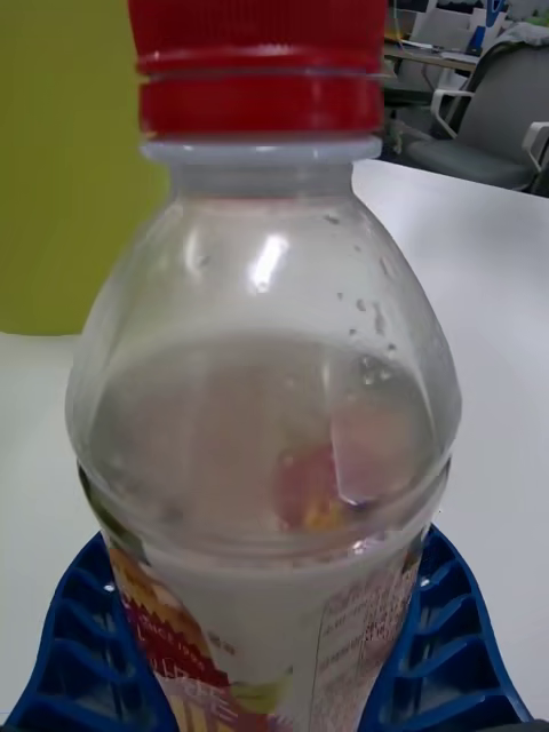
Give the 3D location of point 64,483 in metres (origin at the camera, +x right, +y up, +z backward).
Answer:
(-0.104, -0.057, -0.223)

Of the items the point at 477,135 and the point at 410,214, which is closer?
the point at 410,214

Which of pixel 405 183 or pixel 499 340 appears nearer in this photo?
pixel 499 340

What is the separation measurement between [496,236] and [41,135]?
47.9 centimetres

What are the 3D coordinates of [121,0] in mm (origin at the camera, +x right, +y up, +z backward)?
(-68, 165, -200)

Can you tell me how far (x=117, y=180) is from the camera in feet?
0.834

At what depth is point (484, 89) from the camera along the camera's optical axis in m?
2.089

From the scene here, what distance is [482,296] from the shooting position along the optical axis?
40.9 centimetres

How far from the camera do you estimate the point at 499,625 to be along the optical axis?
0.196 meters

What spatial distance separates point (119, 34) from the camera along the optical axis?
0.683ft

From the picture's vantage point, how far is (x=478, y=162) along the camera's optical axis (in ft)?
7.052

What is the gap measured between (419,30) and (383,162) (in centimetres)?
275.2

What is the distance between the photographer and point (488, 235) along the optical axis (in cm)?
51.7

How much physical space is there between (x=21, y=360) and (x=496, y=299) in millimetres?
389

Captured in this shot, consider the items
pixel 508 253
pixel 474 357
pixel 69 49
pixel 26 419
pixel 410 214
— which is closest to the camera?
pixel 69 49

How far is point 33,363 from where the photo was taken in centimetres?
28.2

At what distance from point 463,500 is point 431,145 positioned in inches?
98.01

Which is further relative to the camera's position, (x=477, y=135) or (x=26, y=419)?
(x=477, y=135)

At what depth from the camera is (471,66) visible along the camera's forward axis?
91.44 inches

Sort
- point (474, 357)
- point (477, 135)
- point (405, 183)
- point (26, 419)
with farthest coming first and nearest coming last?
point (477, 135), point (405, 183), point (474, 357), point (26, 419)

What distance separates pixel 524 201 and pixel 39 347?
63.4 cm

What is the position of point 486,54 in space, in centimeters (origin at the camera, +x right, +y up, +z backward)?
(97.1, 142.8, -202.3)

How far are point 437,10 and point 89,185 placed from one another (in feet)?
10.355
